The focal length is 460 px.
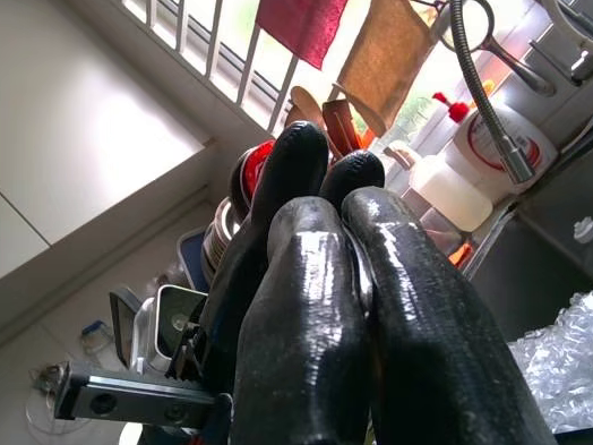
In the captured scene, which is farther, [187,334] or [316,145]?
[187,334]

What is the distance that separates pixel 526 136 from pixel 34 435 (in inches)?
46.82

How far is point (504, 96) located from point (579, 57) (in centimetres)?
12.2

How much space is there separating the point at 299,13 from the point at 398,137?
28.3 centimetres

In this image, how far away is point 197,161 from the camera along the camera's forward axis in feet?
3.749

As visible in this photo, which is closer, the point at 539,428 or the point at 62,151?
the point at 539,428

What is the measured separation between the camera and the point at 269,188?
0.439 feet

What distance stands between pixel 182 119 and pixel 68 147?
0.280 meters

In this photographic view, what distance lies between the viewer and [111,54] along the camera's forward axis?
1.160 m

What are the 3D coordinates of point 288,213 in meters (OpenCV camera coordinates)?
(-0.002, -0.002, 0.083)

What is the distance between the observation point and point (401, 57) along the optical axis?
2.344 feet

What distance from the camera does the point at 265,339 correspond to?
0.060m

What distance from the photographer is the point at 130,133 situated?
107.2 centimetres

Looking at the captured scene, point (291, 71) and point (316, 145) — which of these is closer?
point (316, 145)

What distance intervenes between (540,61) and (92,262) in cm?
104.1

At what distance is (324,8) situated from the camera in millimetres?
734

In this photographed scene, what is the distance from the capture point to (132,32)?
1.099 metres

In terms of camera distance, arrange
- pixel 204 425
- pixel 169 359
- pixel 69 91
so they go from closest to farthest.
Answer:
1. pixel 204 425
2. pixel 169 359
3. pixel 69 91

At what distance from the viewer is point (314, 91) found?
2.883 feet

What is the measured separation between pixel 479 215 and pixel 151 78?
89.0 cm

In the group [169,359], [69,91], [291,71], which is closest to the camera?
[169,359]

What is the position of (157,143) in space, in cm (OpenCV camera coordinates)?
(-34.1, -19.4, 108.4)

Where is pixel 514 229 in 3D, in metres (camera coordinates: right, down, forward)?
(0.306, 0.009, 0.617)
